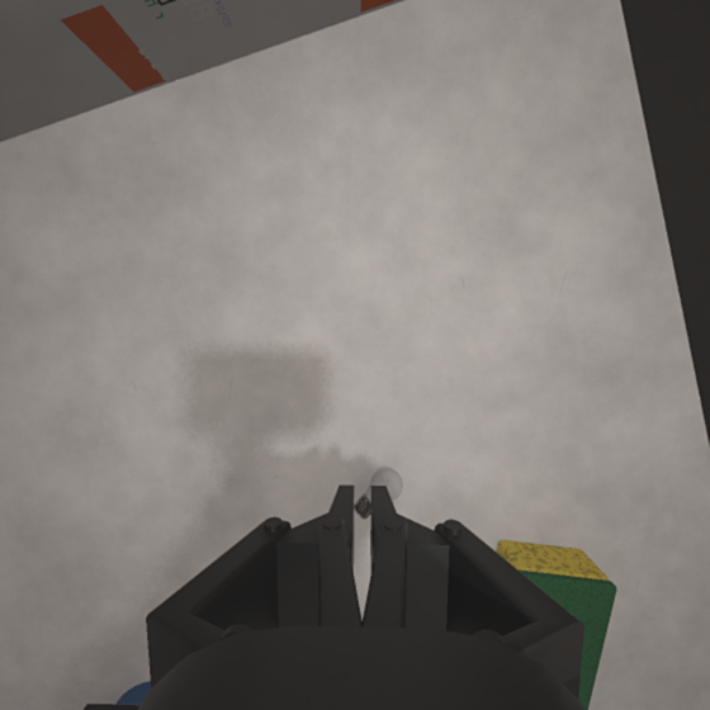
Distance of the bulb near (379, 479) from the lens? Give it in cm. 25.8 centimeters
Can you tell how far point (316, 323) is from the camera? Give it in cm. 26.3 centimeters
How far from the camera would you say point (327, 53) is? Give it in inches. 9.5 inches
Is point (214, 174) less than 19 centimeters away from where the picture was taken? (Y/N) N
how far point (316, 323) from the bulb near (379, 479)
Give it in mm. 120 millimeters
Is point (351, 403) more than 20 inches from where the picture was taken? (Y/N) N
